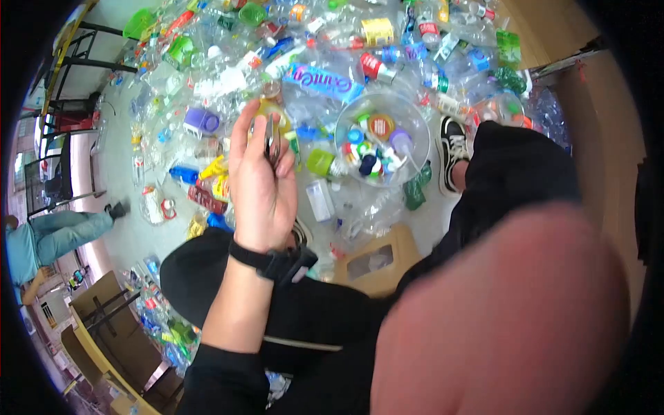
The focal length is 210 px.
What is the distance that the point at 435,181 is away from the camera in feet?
2.124

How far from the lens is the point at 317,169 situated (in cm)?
65.6

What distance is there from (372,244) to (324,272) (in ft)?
0.678

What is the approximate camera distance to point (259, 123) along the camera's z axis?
214 millimetres

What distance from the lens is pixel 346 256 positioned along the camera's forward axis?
0.723 meters

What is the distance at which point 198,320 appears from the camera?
8.20 inches

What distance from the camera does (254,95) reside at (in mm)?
546

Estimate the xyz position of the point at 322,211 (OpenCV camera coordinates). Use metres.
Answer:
(-0.024, 0.001, 0.689)

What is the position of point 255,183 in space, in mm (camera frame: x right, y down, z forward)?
(-72, -26, 196)

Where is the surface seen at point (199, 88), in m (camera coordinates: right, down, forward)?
(-0.430, -0.405, 0.517)

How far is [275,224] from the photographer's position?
21.6 cm

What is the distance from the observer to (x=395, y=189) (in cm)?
63.5

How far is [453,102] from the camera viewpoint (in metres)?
0.514

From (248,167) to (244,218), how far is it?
5.0 cm
